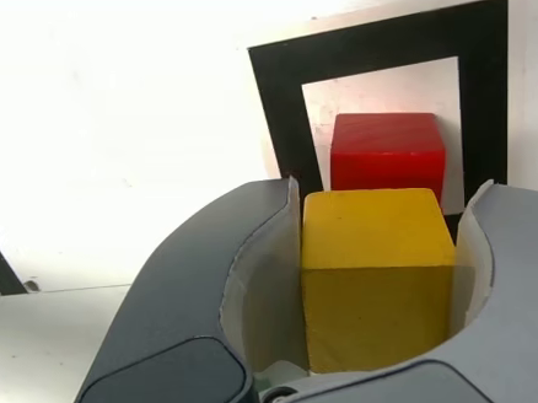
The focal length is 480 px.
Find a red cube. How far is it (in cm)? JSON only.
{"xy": [382, 150], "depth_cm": 16.6}
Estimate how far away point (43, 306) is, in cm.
28.8
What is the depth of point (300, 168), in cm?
21.7
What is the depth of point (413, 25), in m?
0.179
